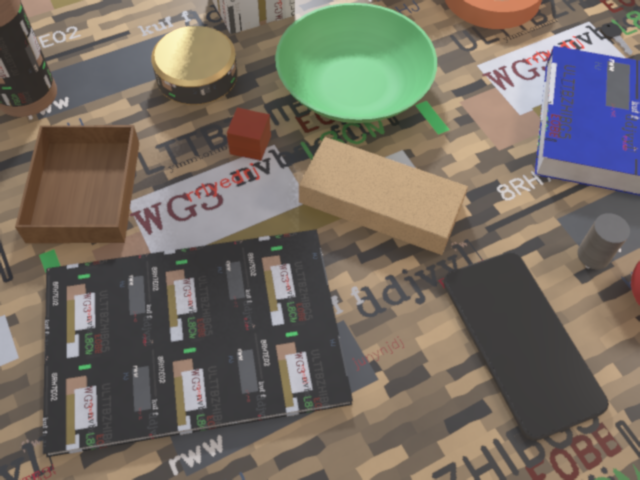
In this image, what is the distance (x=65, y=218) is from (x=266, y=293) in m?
0.204

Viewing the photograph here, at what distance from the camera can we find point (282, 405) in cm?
56.0

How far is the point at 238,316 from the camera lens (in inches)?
23.59

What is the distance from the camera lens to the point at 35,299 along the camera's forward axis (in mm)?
615

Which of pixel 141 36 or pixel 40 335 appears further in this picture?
pixel 141 36

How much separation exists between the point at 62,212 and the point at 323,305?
259 mm

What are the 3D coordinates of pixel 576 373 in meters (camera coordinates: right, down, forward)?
(0.208, 0.108, 0.579)

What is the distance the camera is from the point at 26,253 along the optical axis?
639mm

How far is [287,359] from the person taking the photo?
22.82 inches

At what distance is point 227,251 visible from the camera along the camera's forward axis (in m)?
0.632

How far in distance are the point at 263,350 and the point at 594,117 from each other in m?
0.393

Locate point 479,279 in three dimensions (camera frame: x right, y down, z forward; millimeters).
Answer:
(139, 34, 623)

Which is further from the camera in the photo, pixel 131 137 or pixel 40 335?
pixel 131 137

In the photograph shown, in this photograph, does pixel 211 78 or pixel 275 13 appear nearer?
pixel 211 78

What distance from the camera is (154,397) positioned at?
561 millimetres

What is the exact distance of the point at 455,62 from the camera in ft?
2.532

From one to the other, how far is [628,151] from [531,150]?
3.49 inches
